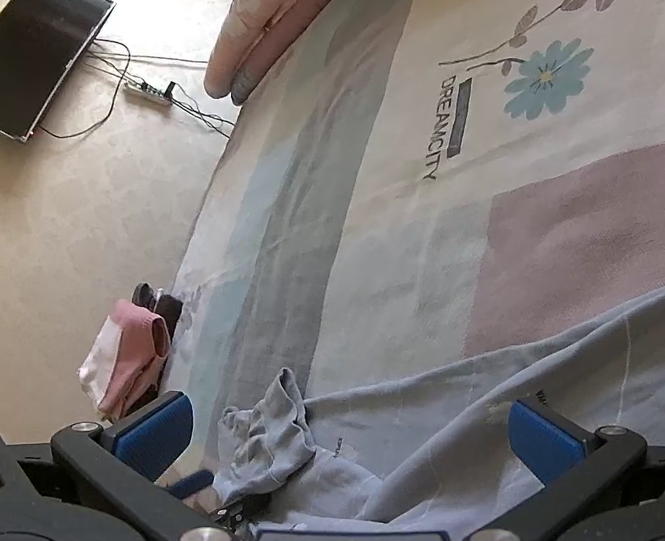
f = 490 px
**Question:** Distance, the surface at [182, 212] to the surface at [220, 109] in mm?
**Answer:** Around 472 mm

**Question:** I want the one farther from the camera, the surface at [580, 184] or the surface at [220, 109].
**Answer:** The surface at [220, 109]

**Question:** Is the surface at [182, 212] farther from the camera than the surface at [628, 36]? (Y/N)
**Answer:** Y

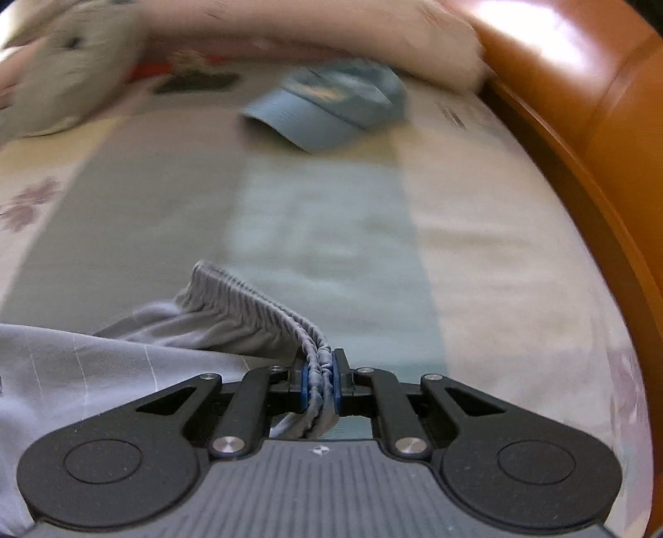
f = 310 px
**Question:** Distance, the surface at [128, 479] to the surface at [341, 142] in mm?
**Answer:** Around 376 mm

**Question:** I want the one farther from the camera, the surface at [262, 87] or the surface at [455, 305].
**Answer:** The surface at [262, 87]

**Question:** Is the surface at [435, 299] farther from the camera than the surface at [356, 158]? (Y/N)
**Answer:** N

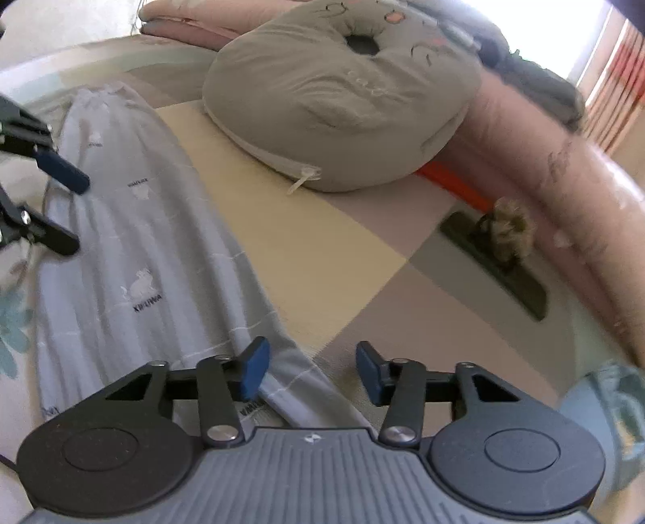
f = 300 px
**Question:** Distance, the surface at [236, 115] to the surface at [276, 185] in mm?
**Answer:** Around 98 mm

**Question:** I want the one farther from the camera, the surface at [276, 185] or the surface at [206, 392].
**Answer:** The surface at [276, 185]

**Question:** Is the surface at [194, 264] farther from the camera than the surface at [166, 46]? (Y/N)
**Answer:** N

